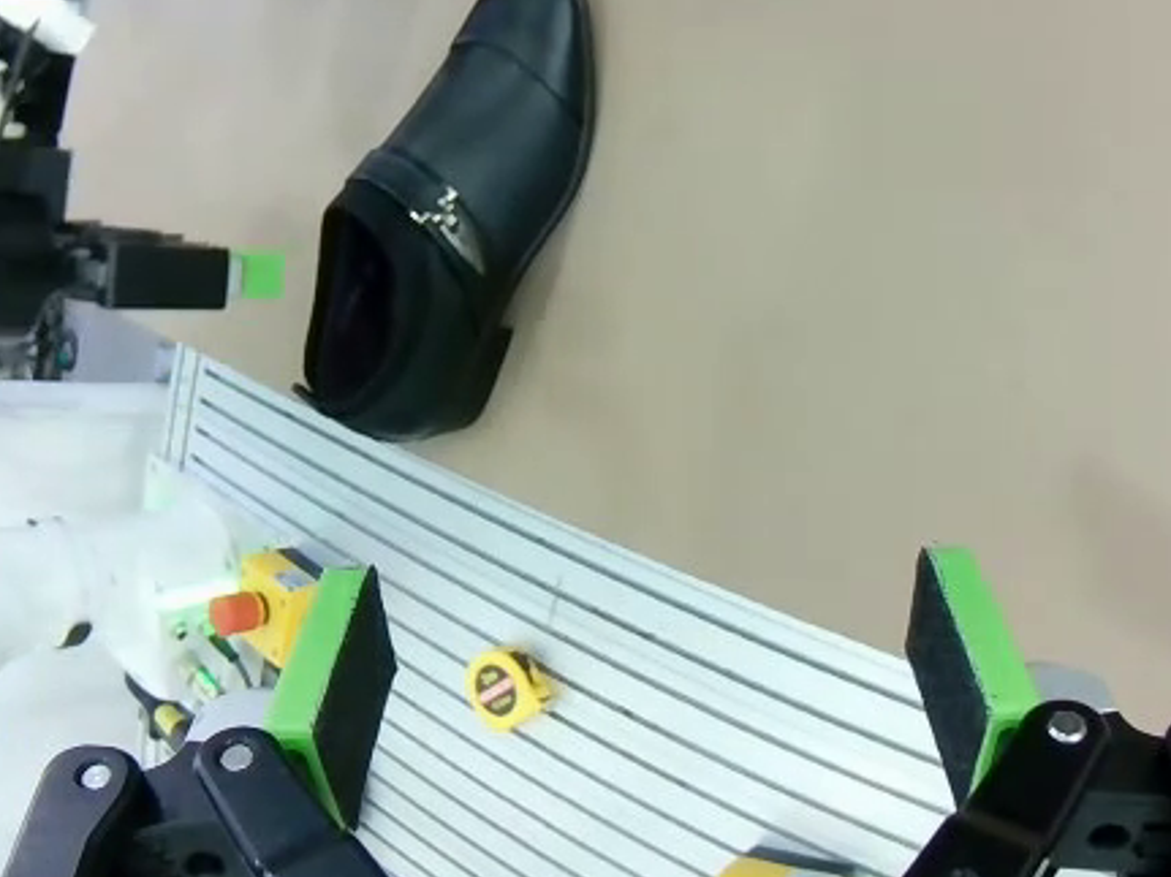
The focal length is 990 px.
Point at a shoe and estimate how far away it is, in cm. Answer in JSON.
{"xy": [436, 229], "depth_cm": 46.5}
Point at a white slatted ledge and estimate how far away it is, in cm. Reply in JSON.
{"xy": [715, 726], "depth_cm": 60.1}
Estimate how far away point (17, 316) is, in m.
0.364
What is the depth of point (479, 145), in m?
0.477
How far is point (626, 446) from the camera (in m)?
0.489
